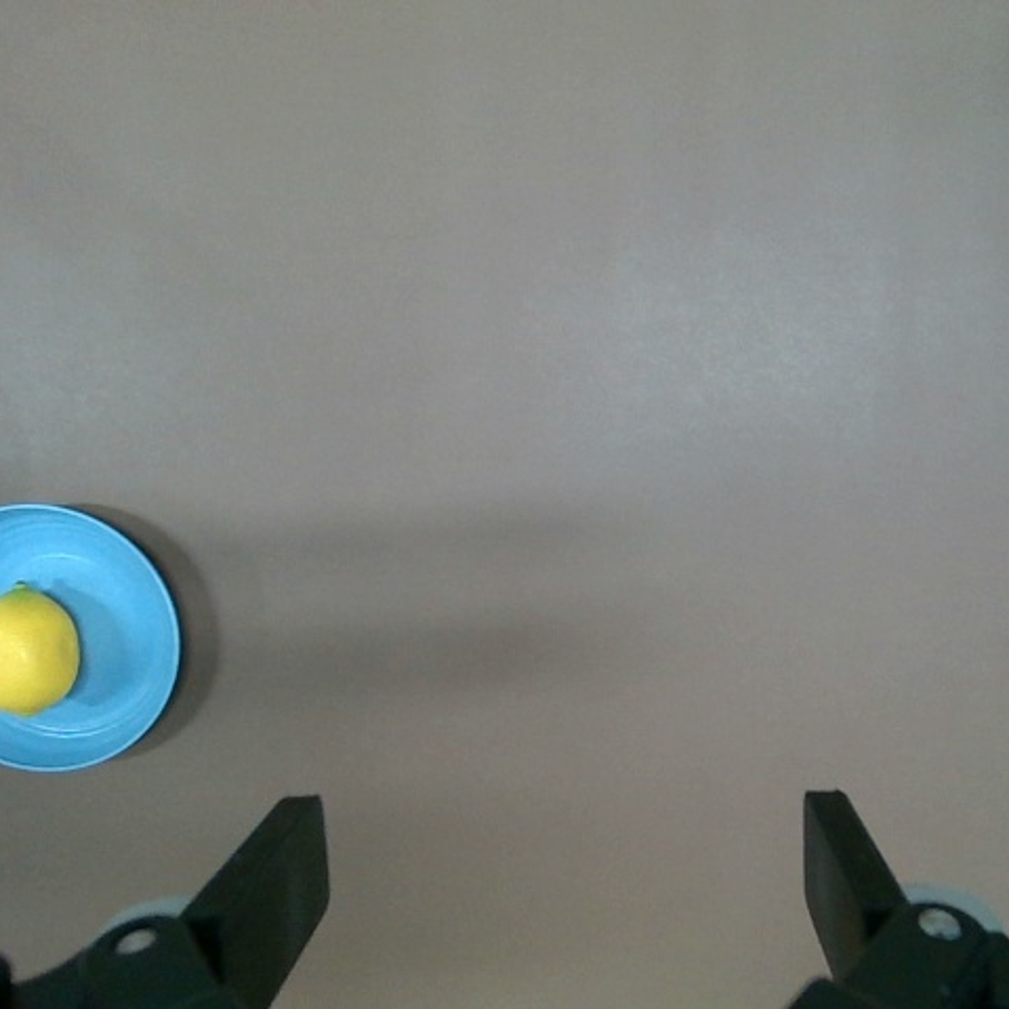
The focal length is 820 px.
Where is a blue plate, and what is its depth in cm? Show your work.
Position in the image: (62, 551)
Endpoints: (62, 507), (62, 770)
Span in pixels = 770 - 507 = 263 px
Real span ≈ 19.5 cm
Distance from the camera = focal length × real span / span in pixels = 820 × 19.5 / 263 = 60.8 cm
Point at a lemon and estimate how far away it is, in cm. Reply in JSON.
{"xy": [24, 640], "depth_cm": 54.9}
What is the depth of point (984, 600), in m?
0.611
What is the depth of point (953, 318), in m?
0.589
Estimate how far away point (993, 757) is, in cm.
62.4
